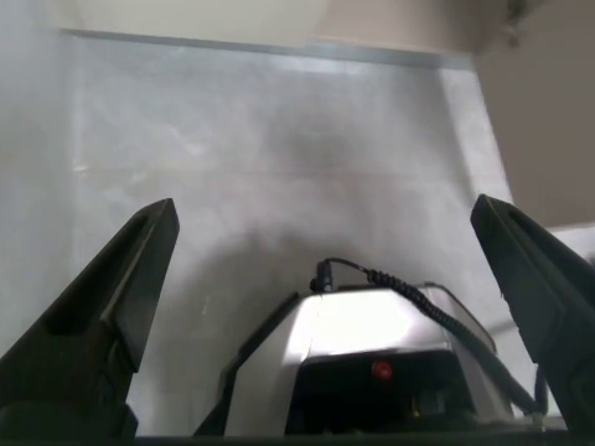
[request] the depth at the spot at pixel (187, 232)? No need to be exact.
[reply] 31 inches.
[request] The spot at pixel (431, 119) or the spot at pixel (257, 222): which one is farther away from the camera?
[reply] The spot at pixel (431, 119).
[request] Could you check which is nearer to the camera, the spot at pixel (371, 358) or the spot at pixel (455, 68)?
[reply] The spot at pixel (371, 358).
